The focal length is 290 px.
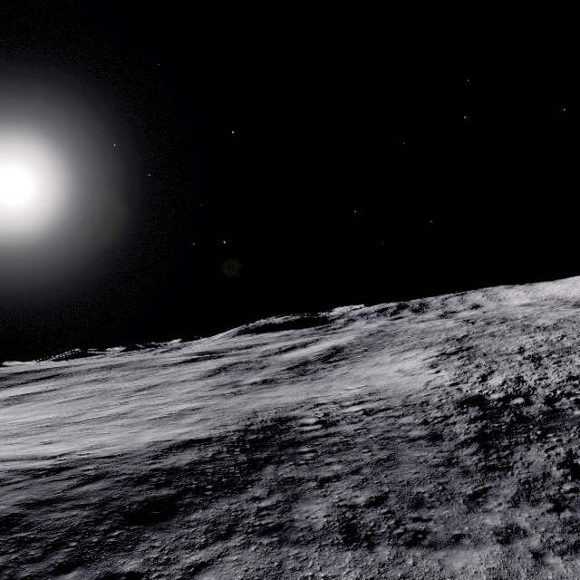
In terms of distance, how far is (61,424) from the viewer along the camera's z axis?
21375mm

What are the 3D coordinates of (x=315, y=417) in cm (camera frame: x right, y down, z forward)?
(170, 839, 1911)

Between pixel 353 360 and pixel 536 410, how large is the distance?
26.3 metres

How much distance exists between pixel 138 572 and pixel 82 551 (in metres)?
1.93

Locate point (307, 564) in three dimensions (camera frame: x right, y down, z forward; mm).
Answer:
(455, 7064, 7473)

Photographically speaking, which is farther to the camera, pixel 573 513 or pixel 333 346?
pixel 333 346

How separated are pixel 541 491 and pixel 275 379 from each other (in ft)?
90.4

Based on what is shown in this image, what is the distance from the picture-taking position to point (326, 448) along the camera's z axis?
14398 millimetres

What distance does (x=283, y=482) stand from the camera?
37.4 ft

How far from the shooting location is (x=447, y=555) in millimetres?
7613

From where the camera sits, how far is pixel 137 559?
764 centimetres

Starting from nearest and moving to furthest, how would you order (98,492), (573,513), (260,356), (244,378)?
(573,513) → (98,492) → (244,378) → (260,356)

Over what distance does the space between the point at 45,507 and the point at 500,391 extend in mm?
25258

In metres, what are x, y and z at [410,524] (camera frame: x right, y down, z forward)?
(3.64, 7.10, 8.79)

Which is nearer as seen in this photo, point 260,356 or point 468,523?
point 468,523

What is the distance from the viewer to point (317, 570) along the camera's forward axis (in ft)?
23.8

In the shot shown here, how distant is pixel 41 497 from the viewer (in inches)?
412

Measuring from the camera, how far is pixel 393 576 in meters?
7.00

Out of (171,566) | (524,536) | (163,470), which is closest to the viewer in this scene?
(171,566)

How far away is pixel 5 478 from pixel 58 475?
1.85 meters

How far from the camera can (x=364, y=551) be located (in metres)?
7.84

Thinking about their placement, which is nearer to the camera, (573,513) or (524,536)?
(524,536)

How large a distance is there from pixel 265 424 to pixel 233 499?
8144mm
